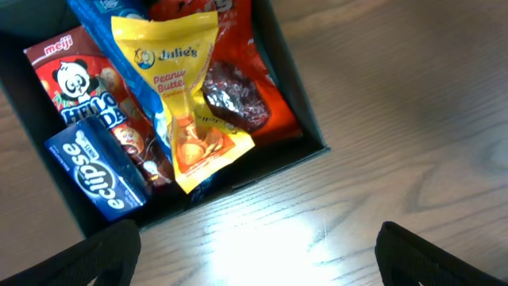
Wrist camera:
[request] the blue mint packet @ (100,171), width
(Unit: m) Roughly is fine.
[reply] 0.04 meters
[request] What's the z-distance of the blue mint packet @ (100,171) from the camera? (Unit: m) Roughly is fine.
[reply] 0.19 meters
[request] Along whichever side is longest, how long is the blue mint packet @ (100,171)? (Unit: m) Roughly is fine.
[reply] 0.08 meters
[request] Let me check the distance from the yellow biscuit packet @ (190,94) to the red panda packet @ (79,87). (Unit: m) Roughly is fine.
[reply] 0.09 meters
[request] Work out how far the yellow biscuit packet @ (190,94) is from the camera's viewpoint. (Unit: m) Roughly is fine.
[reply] 0.18 meters
